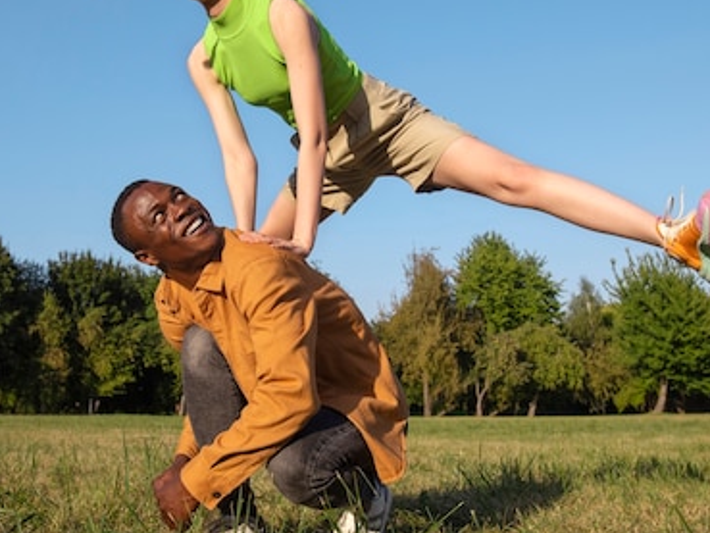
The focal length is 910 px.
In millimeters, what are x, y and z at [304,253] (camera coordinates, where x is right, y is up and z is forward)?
(-174, 48, 3159)

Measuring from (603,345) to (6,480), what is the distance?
5301 centimetres

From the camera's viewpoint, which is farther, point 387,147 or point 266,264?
point 387,147

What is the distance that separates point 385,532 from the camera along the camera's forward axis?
10.3ft

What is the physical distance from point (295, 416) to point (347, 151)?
66.1 inches

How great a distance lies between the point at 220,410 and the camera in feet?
9.58

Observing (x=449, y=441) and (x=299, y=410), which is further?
(x=449, y=441)

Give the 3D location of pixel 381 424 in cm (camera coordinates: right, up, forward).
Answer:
(8, -50, 296)

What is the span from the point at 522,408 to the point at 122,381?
23715 mm

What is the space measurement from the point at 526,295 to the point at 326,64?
5031cm

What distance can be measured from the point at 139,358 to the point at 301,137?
45777 millimetres

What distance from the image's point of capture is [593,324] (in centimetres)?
5750

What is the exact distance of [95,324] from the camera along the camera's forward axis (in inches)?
1811

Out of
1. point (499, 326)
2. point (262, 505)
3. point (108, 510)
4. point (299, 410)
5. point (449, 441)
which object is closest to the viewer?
point (299, 410)

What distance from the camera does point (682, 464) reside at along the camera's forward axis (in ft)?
18.7

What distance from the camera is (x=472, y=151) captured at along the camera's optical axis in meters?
3.84

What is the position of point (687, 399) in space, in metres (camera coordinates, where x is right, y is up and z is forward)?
(20.80, -8.26, 59.14)

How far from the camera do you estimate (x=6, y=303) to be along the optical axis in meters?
44.3

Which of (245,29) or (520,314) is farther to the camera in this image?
(520,314)

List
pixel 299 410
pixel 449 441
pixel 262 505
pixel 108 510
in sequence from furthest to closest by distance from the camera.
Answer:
1. pixel 449 441
2. pixel 262 505
3. pixel 108 510
4. pixel 299 410

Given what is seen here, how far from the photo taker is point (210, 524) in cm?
297

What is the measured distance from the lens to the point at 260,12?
3554 millimetres

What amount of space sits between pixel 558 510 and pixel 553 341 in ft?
153
